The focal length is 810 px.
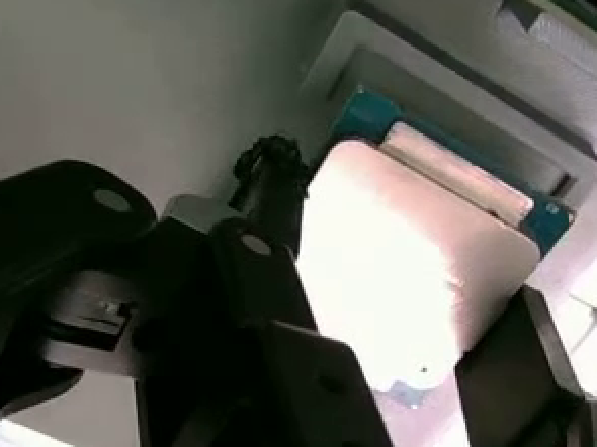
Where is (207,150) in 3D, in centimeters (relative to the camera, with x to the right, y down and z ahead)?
(-1.9, -1.5, 17.0)

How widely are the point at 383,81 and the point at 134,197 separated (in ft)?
0.186

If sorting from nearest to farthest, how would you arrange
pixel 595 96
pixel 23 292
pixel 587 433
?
1. pixel 23 292
2. pixel 587 433
3. pixel 595 96

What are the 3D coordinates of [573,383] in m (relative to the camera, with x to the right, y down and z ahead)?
(0.045, 0.026, 0.127)

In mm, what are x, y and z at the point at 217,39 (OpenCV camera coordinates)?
(-15, -35, 160)

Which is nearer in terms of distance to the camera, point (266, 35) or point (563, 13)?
point (563, 13)

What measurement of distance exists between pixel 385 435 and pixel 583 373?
12.8 centimetres

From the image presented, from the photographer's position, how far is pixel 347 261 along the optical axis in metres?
0.142

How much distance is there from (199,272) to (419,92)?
0.061 m

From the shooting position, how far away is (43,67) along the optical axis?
165 millimetres

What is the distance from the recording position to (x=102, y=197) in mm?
109

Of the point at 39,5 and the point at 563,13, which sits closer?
the point at 563,13

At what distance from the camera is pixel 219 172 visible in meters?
0.172

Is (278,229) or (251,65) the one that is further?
(251,65)

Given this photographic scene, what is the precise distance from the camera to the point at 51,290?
99 mm

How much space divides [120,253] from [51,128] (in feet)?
0.246

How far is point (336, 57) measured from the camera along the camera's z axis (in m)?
0.147

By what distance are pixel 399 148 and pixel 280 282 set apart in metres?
0.041

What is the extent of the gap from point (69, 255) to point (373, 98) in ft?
0.206

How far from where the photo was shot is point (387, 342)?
14.9cm

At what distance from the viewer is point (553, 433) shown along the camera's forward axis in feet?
0.396

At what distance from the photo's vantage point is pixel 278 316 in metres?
0.098

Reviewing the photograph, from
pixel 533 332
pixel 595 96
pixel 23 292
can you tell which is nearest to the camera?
pixel 23 292
